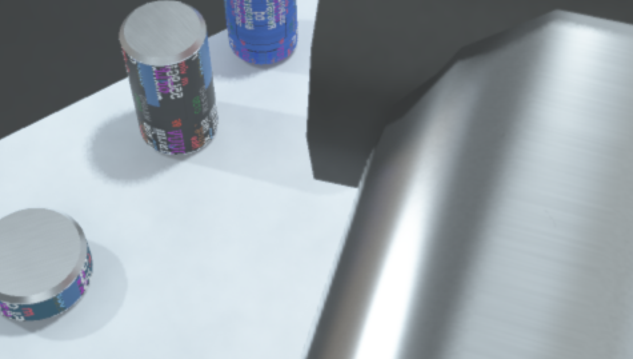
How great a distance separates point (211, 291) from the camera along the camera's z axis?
2.974 feet

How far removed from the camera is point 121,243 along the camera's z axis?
3.058ft

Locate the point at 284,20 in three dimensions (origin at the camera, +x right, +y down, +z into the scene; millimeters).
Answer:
(-27, -133, 993)

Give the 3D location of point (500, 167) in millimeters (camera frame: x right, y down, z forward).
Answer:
(34, -2, 221)

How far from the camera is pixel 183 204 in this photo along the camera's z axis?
952 mm

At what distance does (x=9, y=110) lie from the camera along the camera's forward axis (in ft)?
6.797

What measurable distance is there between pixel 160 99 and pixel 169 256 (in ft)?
0.402

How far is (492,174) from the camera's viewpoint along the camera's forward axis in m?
0.221

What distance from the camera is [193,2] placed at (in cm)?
221.3

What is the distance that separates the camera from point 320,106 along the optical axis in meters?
0.260

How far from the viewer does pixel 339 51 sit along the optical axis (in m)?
0.249

